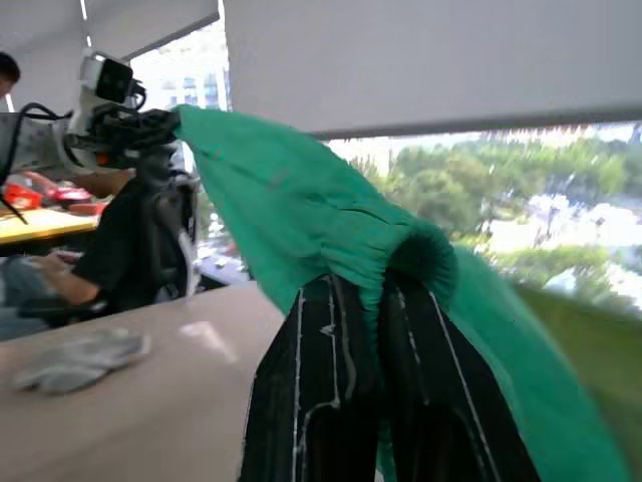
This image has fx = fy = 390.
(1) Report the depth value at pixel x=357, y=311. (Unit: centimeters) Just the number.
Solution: 7.0
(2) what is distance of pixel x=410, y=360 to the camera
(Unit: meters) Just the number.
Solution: 0.063
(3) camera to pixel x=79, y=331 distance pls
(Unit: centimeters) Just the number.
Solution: 82.3
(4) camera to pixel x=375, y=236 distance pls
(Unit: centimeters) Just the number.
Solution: 8.3
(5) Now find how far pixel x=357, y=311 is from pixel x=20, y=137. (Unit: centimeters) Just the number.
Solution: 49.9
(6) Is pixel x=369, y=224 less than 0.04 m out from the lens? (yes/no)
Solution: No.
